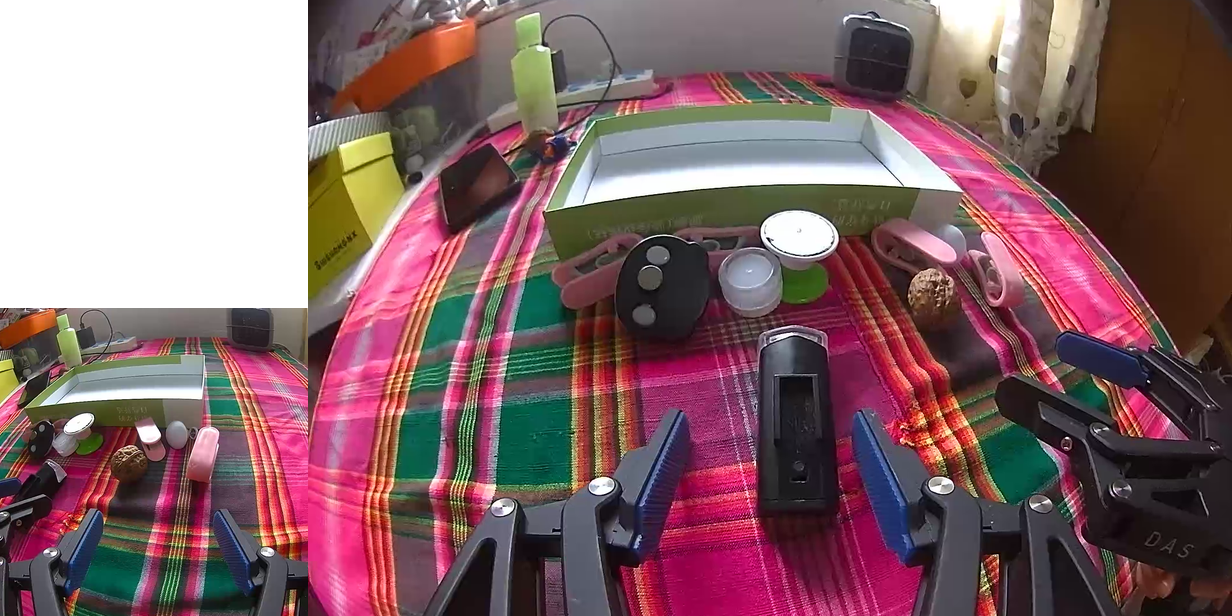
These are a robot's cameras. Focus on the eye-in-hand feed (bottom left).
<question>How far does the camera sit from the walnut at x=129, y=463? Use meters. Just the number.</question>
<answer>0.151</answer>
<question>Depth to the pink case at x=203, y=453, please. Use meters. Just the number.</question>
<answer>0.146</answer>
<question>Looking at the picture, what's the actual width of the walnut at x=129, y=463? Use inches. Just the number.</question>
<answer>1.2</answer>
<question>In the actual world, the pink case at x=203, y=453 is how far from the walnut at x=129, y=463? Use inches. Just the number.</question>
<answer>2.2</answer>
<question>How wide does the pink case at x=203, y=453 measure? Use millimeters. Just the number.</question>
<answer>19</answer>
